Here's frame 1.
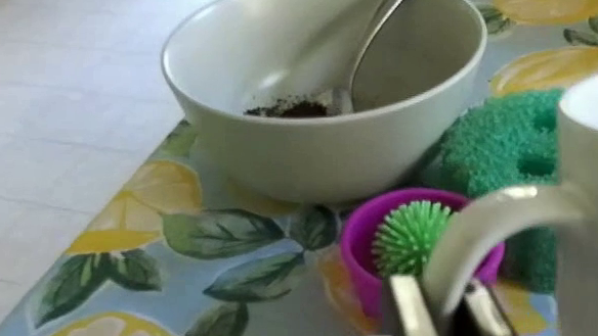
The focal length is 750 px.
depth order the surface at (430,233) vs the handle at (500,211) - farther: The surface at (430,233).
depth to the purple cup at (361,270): 27 cm.
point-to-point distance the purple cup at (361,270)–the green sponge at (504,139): 9 cm.
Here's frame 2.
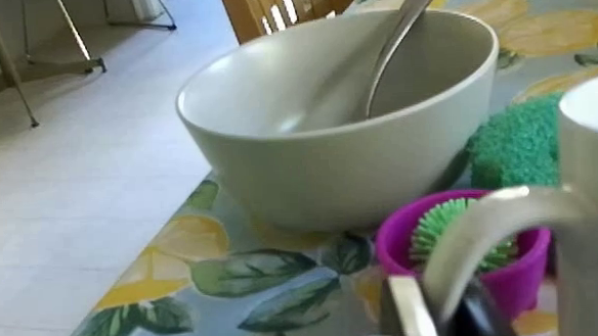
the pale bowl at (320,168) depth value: 29 cm.
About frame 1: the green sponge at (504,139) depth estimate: 31 cm.
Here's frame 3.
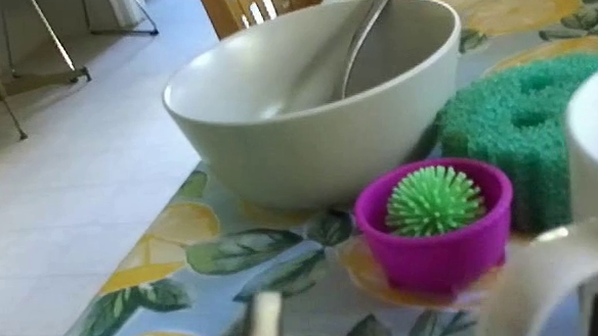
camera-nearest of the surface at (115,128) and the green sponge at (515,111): The green sponge at (515,111).
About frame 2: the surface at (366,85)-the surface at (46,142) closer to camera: The surface at (366,85).
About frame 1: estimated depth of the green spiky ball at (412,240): 27 cm.
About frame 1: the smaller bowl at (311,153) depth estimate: 30 cm.
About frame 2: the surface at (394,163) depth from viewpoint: 29 cm.
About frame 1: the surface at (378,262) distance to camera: 28 cm.
